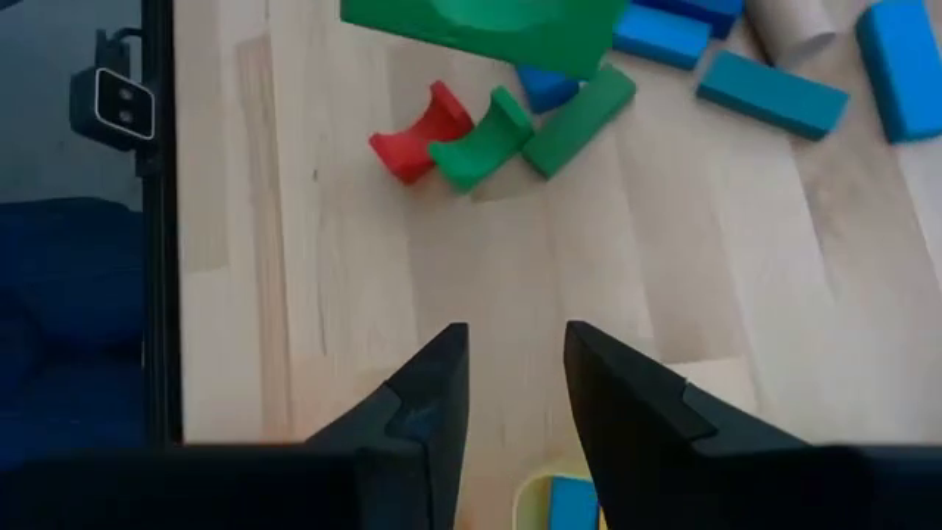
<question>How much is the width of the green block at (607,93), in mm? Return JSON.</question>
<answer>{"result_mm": 24}</answer>
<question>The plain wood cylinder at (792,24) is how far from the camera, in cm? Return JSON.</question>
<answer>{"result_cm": 25.6}</answer>
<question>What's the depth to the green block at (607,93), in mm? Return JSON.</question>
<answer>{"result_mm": 285}</answer>
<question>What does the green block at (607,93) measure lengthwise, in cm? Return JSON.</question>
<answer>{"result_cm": 7.6}</answer>
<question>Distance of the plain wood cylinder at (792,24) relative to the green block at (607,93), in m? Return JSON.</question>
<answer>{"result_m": 0.101}</answer>
